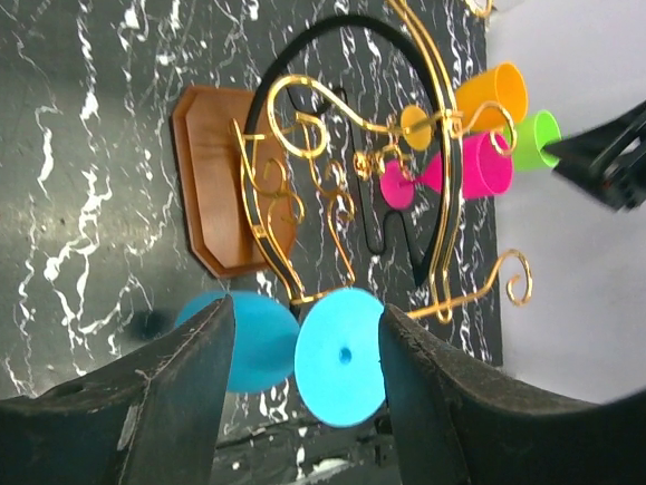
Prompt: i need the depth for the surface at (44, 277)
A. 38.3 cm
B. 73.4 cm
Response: A.

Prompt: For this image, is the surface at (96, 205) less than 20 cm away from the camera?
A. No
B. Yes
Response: A.

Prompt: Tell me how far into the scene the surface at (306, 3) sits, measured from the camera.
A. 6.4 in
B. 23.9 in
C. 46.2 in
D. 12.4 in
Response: B.

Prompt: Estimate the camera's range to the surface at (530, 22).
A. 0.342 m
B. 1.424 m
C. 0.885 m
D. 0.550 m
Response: C.

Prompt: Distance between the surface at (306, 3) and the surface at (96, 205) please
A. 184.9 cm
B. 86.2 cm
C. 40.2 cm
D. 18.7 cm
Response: C.

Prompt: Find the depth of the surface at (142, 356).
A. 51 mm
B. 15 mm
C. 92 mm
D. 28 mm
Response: C.

